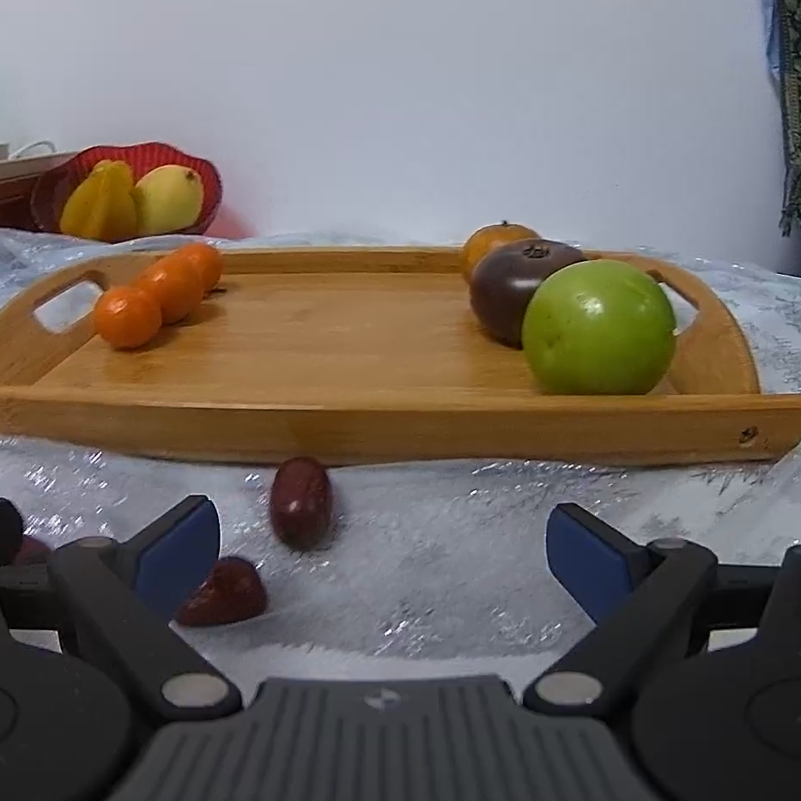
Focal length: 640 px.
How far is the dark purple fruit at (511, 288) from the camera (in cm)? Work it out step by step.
True span ≈ 5.5 cm
Edge pixels: (482, 326), (548, 240)
Span in the image = √((548 - 482)² + (326 - 240)²) = 108 px
Depth = focal length × true span / span in the image = 640 × 5.5 / 108 = 32.6 cm
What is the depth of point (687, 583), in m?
0.080
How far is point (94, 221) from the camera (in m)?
0.574
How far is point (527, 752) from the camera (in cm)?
4.8
